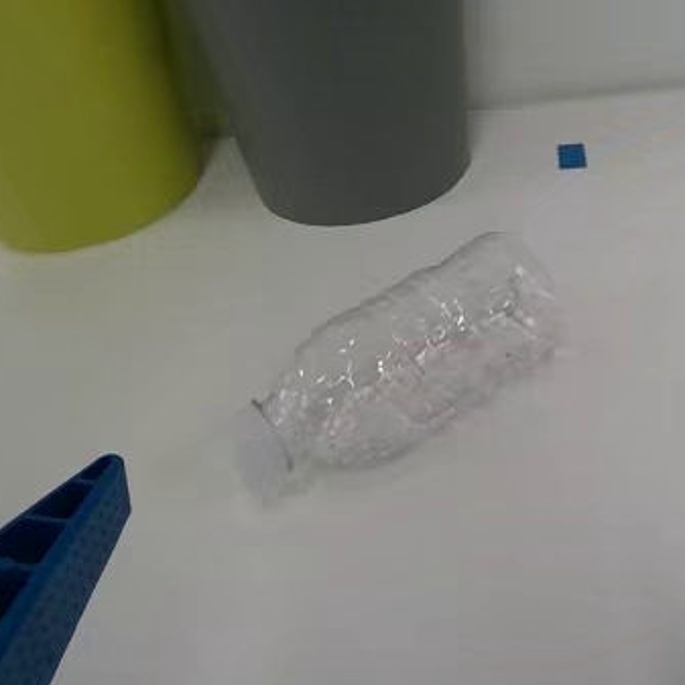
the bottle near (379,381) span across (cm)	6.7
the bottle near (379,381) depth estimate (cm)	34.7
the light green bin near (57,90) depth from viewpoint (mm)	499
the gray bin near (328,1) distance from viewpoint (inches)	17.3
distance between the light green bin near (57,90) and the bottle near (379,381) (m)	0.301
